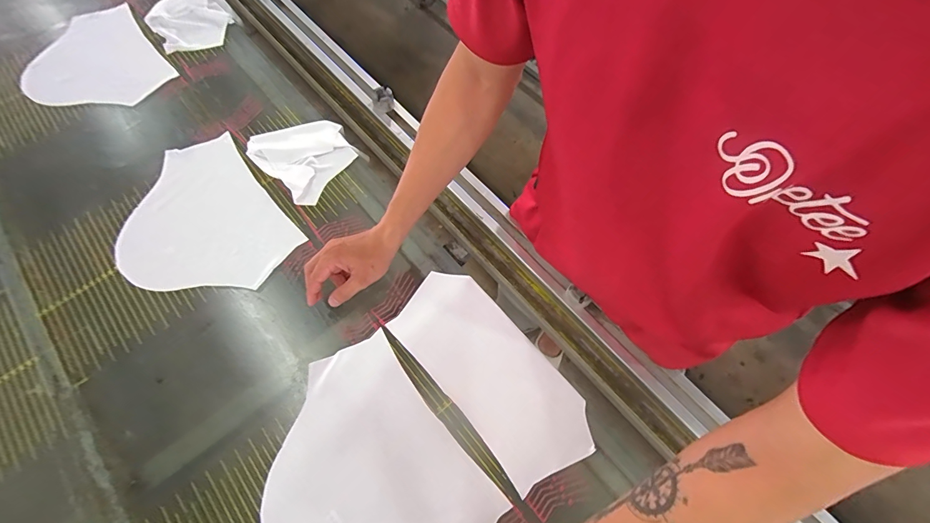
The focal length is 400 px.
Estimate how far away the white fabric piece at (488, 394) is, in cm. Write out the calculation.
Endpoints: (426, 277), (574, 464)
Physical size ~ 34.5 cm
Apparent size = sqrt((574 - 426)**2 + (464 - 277)**2) = 238 px
Depth = focal length * physical size / apparent size = 400 * 34.5 / 238 = 58.0 cm
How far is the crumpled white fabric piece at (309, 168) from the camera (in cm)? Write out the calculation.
Endpoints: (250, 137), (316, 204)
Physical size ~ 17.0 cm
Apparent size = sqrt((316 - 250)**2 + (204 - 137)**2) = 94 px
Depth = focal length * physical size / apparent size = 400 * 17.0 / 94 = 72.3 cm
